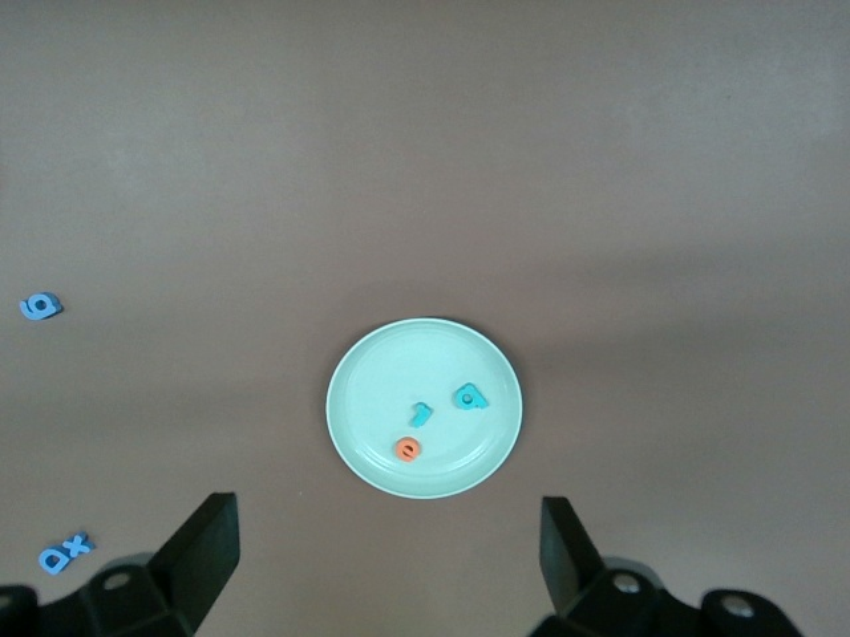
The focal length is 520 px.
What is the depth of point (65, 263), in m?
0.507
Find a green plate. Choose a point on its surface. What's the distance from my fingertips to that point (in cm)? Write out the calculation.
Where the fingertips would meet: pixel (394, 507), depth ≈ 16.4 cm
Green plate: pixel (372, 397), depth ≈ 53.8 cm
Forward = object depth - fingertip depth = 53.8 - 16.4 = 37.4 cm
Right of the fingertips ≈ -4.7 cm
Down from the fingertips ≈ 2.1 cm
Total distance = √(forward² + right² + down²) = √(37.4² + (-4.7)² + 2.1²) = 37.8 cm
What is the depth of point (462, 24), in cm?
45.6
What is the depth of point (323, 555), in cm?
59.2
